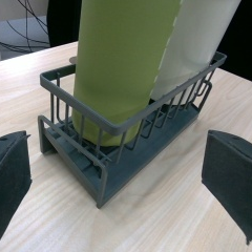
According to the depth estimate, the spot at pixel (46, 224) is 19.5 centimeters from the camera.
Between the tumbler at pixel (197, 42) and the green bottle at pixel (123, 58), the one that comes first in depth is the green bottle.
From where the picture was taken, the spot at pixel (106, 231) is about 20.4 centimeters away.
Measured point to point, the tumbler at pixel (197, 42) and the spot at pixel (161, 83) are 5.8 centimeters apart.
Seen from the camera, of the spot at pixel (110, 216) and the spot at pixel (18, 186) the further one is the spot at pixel (110, 216).
